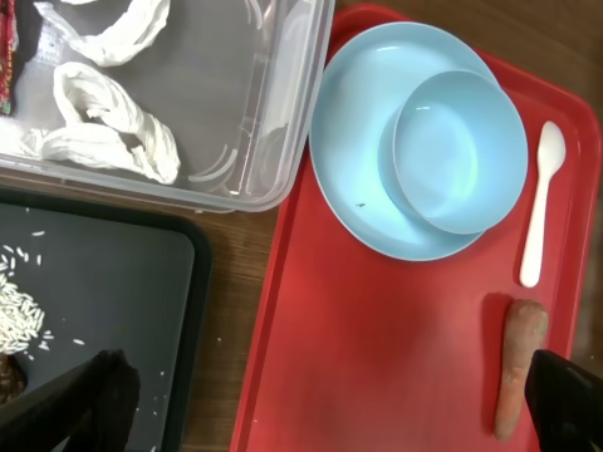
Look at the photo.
How far does the TCP still need to travel forward to reach the level of the plate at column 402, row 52?
=> About 284 millimeters.
How far does the TCP still need to travel forward to reach the level of the red tray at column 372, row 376?
=> About 170 millimeters.
How far does the TCP still need to travel forward to reach the level of the pale blue round bowl at column 452, row 152?
=> About 269 millimeters.
Quick one: in the hand's frame, is the red tray up or down from the tool line, and how far?
=> Down: 178 millimeters.
Does the red tray appear on the left or right relative to the tool tip?
=> Right.
Would the gripper have to move left or right to meet the pale blue round bowl at column 452, row 152?
=> Right.
